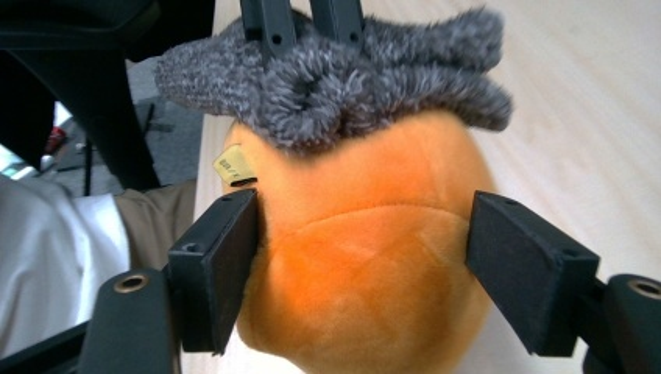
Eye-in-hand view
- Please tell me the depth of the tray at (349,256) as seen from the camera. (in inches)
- not found
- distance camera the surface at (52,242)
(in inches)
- 10.2 inches
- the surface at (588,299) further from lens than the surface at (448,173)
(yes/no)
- no
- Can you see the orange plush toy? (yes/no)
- yes
